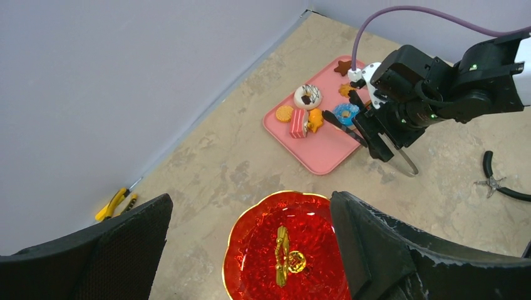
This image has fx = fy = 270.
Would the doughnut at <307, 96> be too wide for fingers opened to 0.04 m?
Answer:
yes
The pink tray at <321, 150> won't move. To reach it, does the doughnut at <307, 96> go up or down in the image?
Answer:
down
